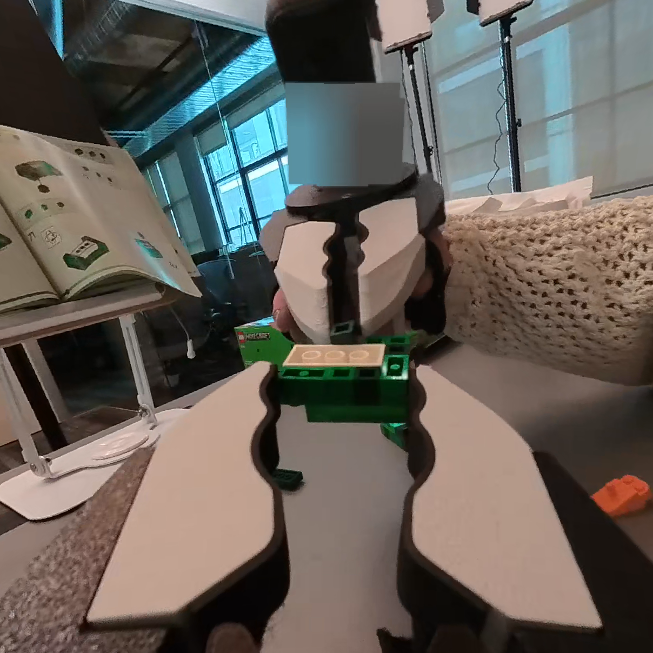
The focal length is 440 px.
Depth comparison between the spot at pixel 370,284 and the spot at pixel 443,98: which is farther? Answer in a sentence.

The spot at pixel 443,98 is the farther one.

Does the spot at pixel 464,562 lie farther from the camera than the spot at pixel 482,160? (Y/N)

N

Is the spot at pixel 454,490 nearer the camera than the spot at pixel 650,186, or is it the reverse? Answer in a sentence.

The spot at pixel 454,490 sits closer.

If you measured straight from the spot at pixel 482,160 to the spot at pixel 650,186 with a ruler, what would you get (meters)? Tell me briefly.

Close to 1.41 metres.

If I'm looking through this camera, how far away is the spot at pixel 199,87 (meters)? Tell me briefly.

Looks like 5.10 metres.

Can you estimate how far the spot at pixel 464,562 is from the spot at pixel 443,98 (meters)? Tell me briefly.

Estimated: 5.04 metres.

